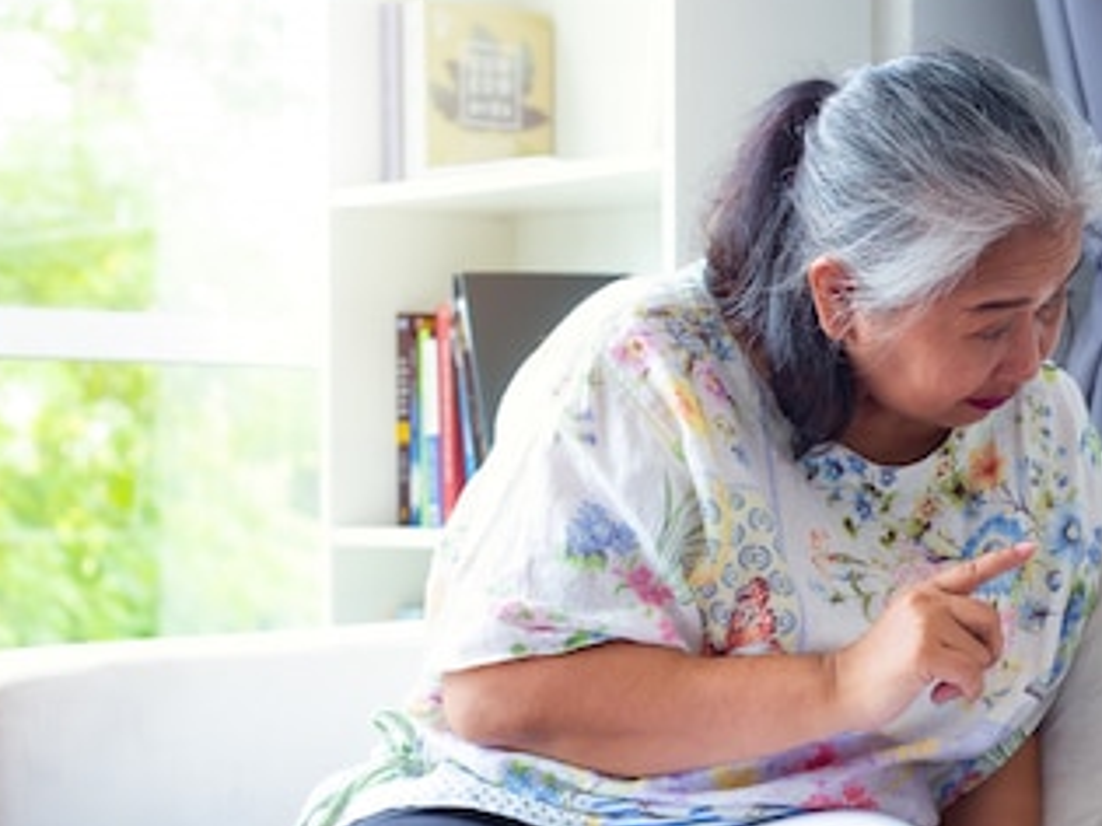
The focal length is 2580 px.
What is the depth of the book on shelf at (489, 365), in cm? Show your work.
Edges: (617, 274), (469, 471)
Physical span ~ 27.4 cm
Span in the image = sqrt((617 - 469)**2 + (471 - 274)**2) = 246 px
Depth = focal length * physical span / span in the image = 2580 * 27.4 / 246 = 287.4 cm
